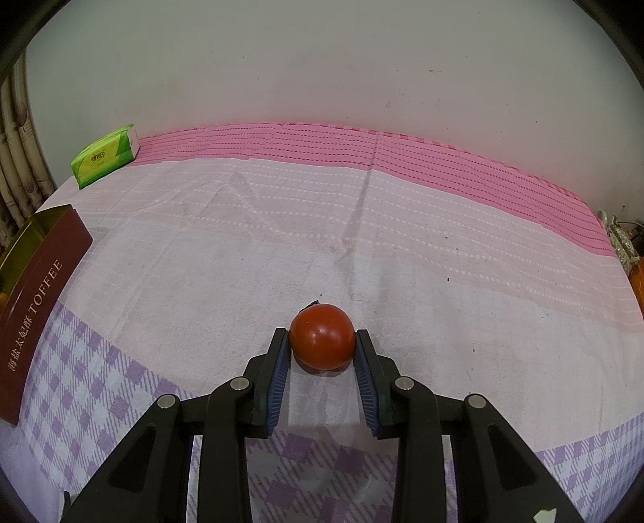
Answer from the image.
The camera sees the red tomato at a depth of 4.0 inches.
To fit around the red tomato, the fingers should spread 1.1 inches.
